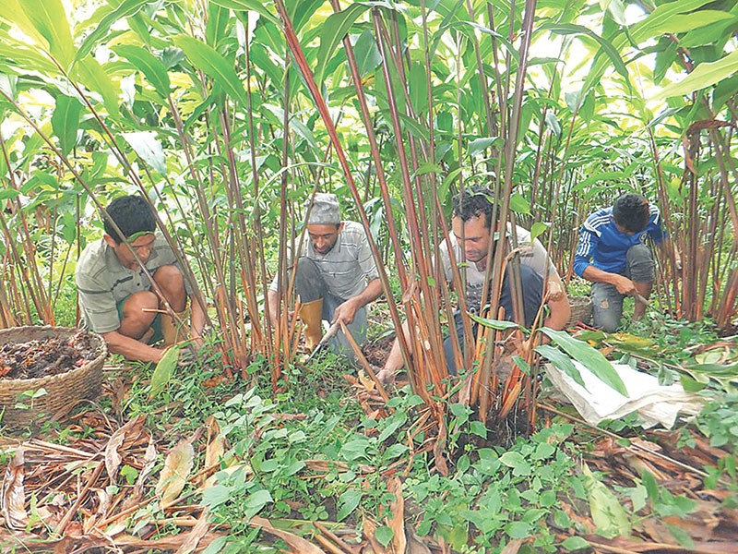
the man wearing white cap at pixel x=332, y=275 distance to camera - 4.1 m
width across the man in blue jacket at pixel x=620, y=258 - 0.5 m
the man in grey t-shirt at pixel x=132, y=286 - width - 0.5 m
